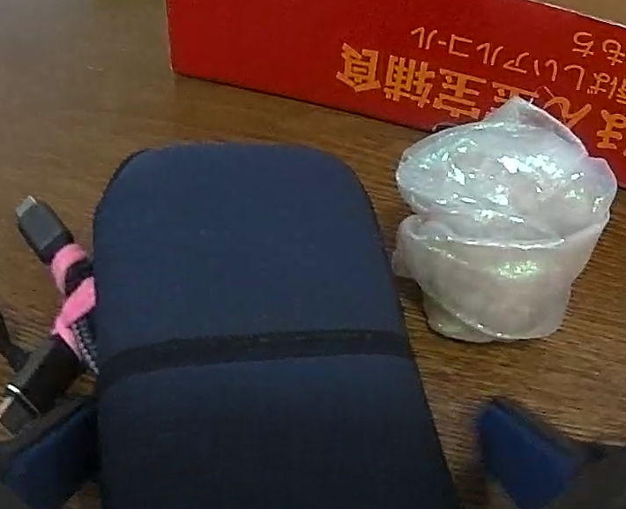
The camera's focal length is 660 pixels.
The camera's distance to pixel x=323, y=436 comes out to 12.1 centimeters.
The camera's distance to pixel x=14, y=314 comes out to 18.8 centimeters.
The camera's distance to pixel x=525, y=109 comes out to 18.3 centimeters.
The camera's distance to pixel x=198, y=56 comes out to 29.8 centimeters.
The camera's distance to pixel x=388, y=494 comes out to 11.7 centimeters.
